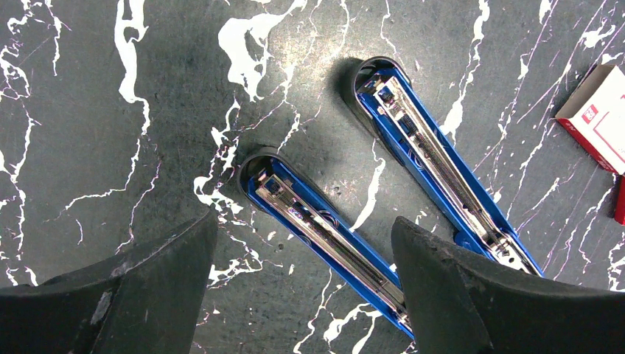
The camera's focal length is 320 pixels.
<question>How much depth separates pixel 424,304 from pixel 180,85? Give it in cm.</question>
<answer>5.3 centimeters</answer>
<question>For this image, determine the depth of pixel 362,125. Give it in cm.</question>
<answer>18.3 centimeters</answer>
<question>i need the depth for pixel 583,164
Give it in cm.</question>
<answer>22.1 centimeters</answer>
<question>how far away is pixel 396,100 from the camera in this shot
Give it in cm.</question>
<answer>15.5 centimeters</answer>
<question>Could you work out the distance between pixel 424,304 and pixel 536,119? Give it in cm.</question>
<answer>16.5 centimeters</answer>
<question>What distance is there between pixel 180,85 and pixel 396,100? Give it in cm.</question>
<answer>10.7 centimeters</answer>
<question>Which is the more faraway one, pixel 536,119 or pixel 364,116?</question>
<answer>Pixel 536,119</answer>
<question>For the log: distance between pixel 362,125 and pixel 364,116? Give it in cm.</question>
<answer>2.1 centimeters</answer>
